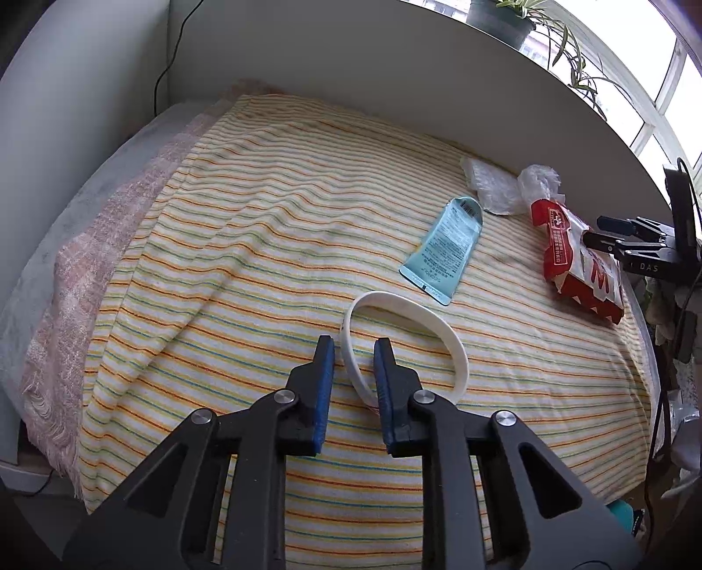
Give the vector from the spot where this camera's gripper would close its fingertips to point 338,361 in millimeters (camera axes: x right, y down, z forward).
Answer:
(-6, 3, -11)

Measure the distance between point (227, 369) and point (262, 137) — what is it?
0.205 meters

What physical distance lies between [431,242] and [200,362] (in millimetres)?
153

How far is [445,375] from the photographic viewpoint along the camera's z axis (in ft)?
0.418

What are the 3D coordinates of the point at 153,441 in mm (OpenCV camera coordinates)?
(-90, 74, 80)

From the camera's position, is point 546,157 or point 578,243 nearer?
point 578,243

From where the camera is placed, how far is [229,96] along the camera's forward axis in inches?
10.41

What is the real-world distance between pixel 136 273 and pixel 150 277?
0.038 feet

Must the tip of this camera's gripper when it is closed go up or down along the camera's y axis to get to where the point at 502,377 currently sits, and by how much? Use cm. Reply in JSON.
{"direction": "down", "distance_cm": 2.3}

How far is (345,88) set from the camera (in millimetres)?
283

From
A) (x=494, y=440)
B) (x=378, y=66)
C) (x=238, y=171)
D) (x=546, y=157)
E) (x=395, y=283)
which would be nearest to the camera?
(x=494, y=440)

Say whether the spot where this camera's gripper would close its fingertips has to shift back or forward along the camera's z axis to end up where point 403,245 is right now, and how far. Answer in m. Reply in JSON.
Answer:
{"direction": "forward", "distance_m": 0.043}

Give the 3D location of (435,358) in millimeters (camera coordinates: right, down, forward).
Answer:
(43, 42, 132)

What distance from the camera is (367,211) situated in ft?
0.604

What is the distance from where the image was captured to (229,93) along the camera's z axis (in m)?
0.268

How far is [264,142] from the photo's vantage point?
214 millimetres

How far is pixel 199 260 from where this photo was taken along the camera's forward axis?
0.449 feet

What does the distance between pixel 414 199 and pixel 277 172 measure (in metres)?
0.111

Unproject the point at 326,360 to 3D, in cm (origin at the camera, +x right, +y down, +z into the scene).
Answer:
(-0.9, 3.1, 9.7)

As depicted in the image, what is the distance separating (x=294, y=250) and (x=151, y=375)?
0.106m

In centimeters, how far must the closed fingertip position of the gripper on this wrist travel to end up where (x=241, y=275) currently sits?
7.1

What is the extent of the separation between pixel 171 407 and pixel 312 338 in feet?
0.255

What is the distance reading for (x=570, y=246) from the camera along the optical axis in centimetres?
18.7

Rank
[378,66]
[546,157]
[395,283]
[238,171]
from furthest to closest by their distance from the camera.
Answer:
[546,157]
[378,66]
[238,171]
[395,283]

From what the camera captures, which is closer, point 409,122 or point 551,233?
point 551,233

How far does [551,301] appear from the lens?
0.609 ft
